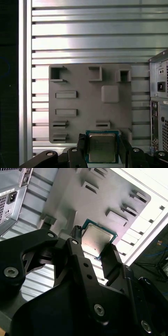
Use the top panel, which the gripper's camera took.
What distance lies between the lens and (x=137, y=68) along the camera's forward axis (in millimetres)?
365

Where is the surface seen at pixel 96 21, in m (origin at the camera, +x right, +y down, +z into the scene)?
(0.033, -0.170, 0.380)

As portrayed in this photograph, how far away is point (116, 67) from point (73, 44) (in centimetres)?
13.2

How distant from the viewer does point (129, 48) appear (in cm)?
36.8

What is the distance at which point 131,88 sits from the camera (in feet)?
1.192

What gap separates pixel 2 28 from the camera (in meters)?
1.318

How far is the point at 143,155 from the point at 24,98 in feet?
1.183

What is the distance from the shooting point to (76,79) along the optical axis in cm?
37.0

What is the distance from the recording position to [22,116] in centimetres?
38.7

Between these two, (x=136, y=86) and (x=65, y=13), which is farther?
(x=65, y=13)

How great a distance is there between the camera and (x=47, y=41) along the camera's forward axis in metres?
0.391

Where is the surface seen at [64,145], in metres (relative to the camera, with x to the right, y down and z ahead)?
(-0.053, 0.165, 0.371)

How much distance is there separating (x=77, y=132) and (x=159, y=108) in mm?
209

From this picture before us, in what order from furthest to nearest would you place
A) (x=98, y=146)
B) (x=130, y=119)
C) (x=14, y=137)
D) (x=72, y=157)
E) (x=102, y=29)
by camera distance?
1. (x=14, y=137)
2. (x=102, y=29)
3. (x=130, y=119)
4. (x=98, y=146)
5. (x=72, y=157)

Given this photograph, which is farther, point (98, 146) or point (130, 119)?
point (130, 119)

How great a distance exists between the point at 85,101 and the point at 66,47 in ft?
0.508

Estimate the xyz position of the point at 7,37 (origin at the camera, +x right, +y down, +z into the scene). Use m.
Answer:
(-0.690, -0.422, 1.310)

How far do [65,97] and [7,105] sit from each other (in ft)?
3.717

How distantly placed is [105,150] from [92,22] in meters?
0.336

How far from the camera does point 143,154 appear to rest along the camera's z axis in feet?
0.309

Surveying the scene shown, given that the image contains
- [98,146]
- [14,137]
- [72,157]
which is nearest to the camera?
[72,157]

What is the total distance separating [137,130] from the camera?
1.173 ft
